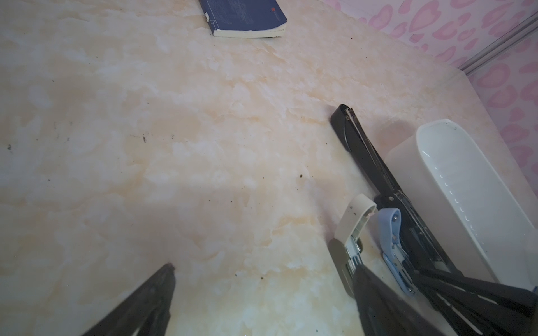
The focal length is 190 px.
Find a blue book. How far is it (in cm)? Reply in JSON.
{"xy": [236, 18], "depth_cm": 30.0}
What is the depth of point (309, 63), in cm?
34.3
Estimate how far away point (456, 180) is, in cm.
33.0
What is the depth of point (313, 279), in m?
0.200
